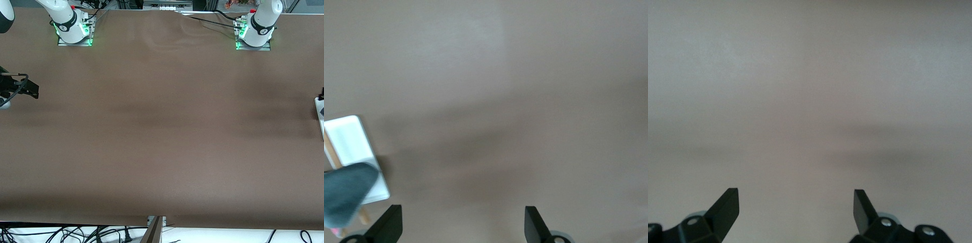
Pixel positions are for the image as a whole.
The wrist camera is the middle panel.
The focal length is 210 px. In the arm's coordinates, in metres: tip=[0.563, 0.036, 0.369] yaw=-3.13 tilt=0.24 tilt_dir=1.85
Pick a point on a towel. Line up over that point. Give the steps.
Towel: at (339, 193)
Where the gripper would land: (463, 109)
Offset right in the picture ≈ -0.260 m
Offset up in the picture ≈ -0.137 m
Picture right, in the arm's axes = (cos(yaw), sin(yaw)) = (cos(-3.13), sin(-3.13)) = (-1.000, -0.012)
Picture up, in the arm's axes = (-sin(yaw), cos(yaw)) = (0.012, -1.000)
Move = offset right × picture right + offset up × picture up = -0.260 × (-1.000, -0.012) + (-0.137) × (0.012, -1.000) = (0.258, 0.140) m
New position = tip + move = (0.563, 0.036) + (0.258, 0.140) = (0.821, 0.176) m
Length of the move = √(0.258² + 0.140²) = 0.294 m
Already lined up (within 0.02 m)? 0.294 ≥ 0.02, so no
